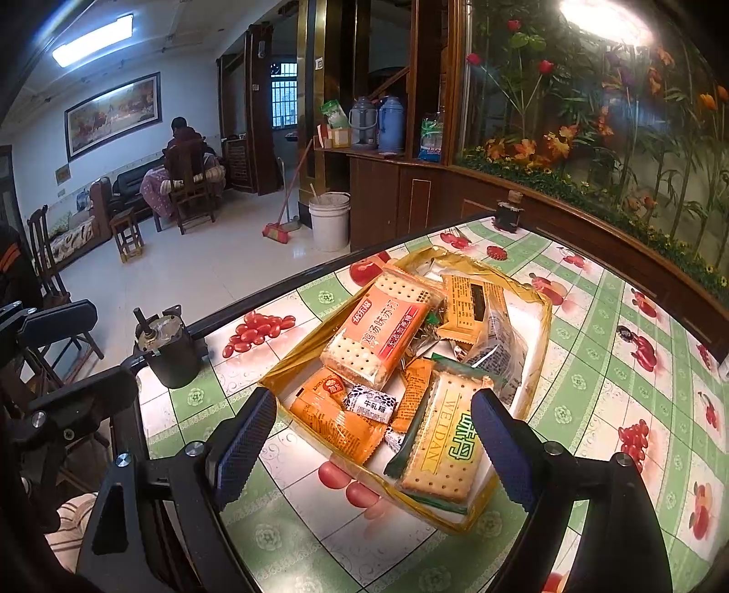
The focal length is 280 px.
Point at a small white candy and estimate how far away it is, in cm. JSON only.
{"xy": [369, 404], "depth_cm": 19.4}
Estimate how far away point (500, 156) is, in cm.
110.1
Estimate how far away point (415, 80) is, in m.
1.116
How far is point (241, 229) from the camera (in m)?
2.400
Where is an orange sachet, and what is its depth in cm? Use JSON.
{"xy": [335, 422], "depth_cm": 19.6}
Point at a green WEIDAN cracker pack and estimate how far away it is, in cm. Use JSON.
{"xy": [444, 447], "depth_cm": 16.3}
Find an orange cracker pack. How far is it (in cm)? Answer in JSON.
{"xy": [381, 331], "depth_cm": 23.2}
